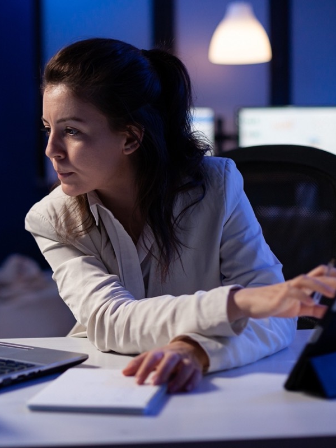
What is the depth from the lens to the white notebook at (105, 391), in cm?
80.0
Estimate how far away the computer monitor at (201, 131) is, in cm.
406.6
